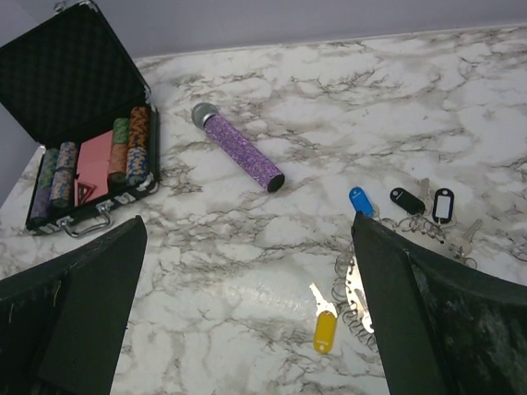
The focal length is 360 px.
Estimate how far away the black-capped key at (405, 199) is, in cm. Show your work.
True span ~ 4.6 cm
Edges: (393, 190), (422, 212)
Span in pixels = sqrt((422 - 393)**2 + (212 - 190)**2) = 36 px
Distance = focal length * true span / span in pixels = 360 * 4.6 / 36 = 46.0 cm
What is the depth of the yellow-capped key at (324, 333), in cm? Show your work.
True span ~ 4.7 cm
Edges: (321, 351), (329, 311)
Span in pixels = sqrt((329 - 321)**2 + (351 - 311)**2) = 41 px
Distance = focal length * true span / span in pixels = 360 * 4.7 / 41 = 41.3 cm
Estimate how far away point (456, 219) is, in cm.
43.6
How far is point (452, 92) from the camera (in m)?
0.52
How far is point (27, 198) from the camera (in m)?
0.81
